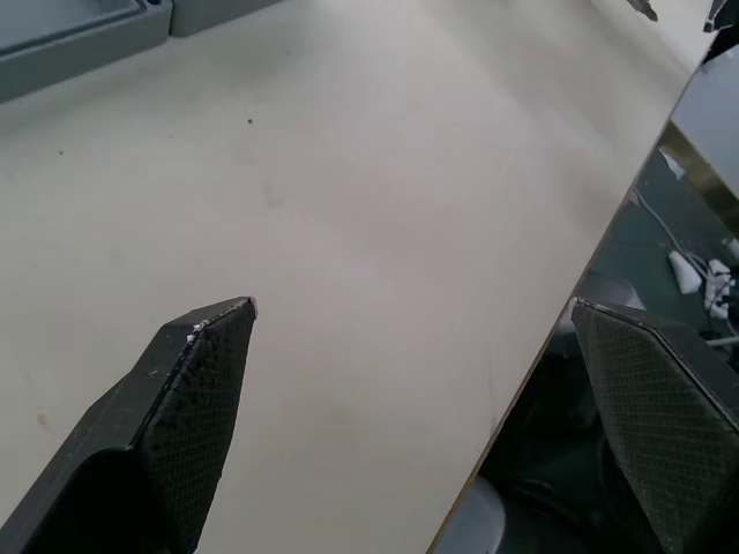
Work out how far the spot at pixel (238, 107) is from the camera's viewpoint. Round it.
17 centimeters
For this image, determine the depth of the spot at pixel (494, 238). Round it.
21 centimeters
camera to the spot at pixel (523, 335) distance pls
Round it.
20 centimeters
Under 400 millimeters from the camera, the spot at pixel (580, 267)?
yes
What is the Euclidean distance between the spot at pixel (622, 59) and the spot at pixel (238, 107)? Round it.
32 centimeters
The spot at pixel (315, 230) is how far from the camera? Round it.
16 centimeters
